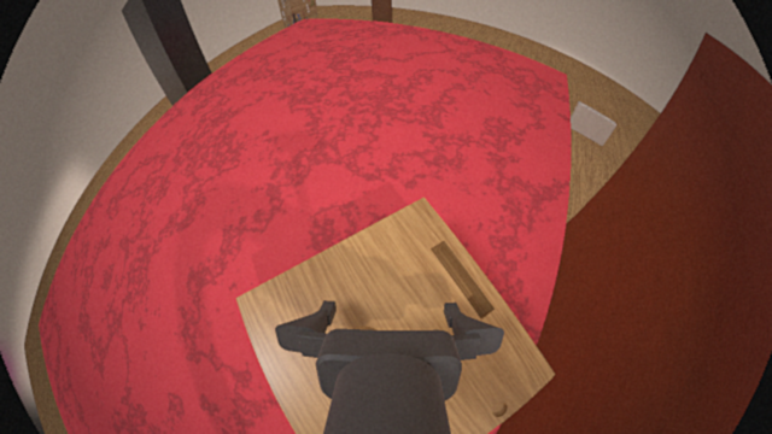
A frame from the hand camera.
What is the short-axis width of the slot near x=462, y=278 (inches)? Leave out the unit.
0.6
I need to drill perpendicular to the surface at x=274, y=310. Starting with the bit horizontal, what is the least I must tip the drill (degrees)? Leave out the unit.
90
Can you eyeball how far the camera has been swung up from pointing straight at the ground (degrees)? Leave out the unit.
30
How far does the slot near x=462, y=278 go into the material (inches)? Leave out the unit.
0.9
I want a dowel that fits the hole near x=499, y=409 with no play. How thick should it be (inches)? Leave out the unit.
0.5
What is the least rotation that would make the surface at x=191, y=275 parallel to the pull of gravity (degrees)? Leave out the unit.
90
